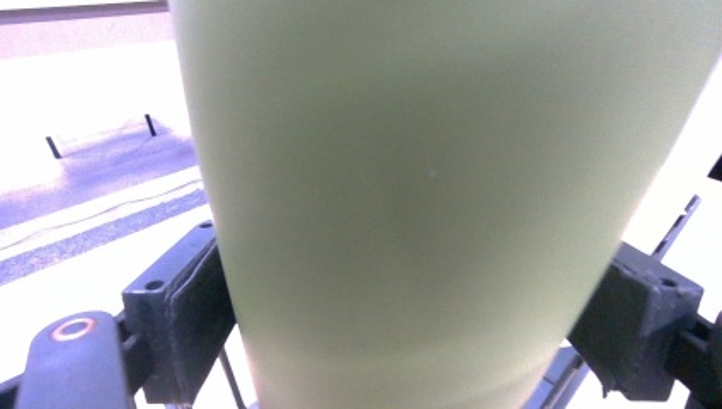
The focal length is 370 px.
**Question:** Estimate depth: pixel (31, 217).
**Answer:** 1.38 m

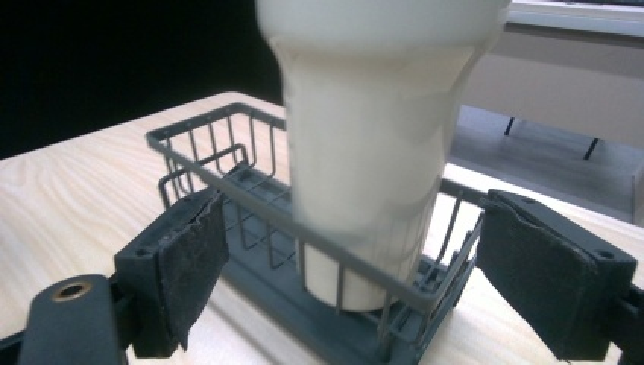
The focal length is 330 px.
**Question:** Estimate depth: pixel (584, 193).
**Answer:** 1.56 m

